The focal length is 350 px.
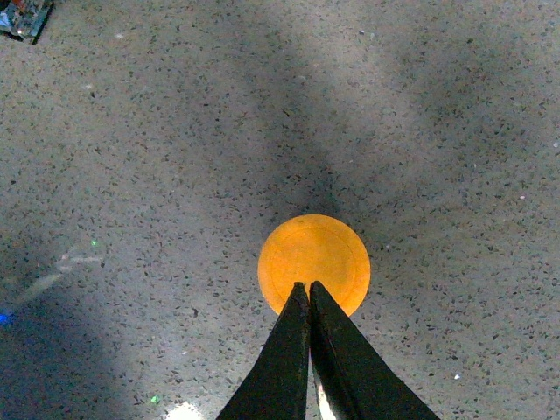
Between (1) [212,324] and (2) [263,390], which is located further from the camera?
(1) [212,324]

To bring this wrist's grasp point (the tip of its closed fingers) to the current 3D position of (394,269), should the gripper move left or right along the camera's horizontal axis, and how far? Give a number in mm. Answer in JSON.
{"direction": "right", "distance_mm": 54}

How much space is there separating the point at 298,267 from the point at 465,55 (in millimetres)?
175

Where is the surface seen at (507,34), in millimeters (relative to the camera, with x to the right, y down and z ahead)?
(134, -107, 205)

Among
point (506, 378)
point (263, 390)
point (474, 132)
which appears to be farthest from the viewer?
point (474, 132)

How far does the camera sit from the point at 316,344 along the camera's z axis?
86 mm

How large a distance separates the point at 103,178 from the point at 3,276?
80mm

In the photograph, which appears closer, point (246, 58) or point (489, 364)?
point (489, 364)

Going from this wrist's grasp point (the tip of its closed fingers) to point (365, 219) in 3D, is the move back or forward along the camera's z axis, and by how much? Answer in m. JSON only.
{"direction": "forward", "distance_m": 0.093}

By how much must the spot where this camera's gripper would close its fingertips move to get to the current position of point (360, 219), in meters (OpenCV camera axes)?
(0.037, -0.020, 0.093)

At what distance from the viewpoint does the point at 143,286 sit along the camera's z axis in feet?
0.640

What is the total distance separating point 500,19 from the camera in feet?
0.677

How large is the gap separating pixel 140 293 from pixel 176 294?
0.068ft

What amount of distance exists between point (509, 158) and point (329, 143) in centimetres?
10.1

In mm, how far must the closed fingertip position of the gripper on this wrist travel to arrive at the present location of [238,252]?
99

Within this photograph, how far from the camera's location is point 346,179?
0.648 ft

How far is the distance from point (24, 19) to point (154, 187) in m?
0.135

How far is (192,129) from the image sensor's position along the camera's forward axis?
0.679 ft

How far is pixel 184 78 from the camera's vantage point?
212mm

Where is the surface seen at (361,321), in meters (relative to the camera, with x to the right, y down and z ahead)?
(0.043, 0.057, 0.185)

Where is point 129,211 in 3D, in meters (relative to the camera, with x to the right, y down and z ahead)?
(-0.088, -0.002, 0.202)

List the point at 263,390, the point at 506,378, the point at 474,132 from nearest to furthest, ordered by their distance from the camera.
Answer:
the point at 263,390 < the point at 506,378 < the point at 474,132

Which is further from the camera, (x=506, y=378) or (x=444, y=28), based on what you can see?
(x=444, y=28)

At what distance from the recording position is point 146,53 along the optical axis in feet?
0.709

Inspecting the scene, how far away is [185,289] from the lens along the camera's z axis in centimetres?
19.4

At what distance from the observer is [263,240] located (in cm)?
19.5
